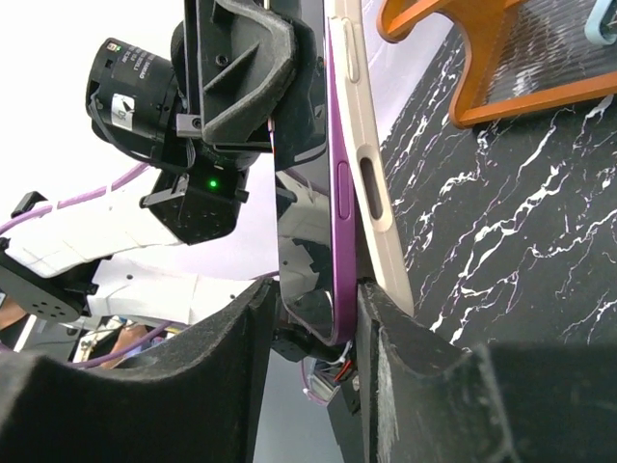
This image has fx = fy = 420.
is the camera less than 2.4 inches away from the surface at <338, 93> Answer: no
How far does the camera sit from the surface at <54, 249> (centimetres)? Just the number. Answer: 42
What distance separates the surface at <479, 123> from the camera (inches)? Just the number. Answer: 20
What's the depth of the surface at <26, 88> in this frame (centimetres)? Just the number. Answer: 64
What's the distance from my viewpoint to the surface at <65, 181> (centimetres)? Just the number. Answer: 71
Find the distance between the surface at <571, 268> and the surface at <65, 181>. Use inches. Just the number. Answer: 29
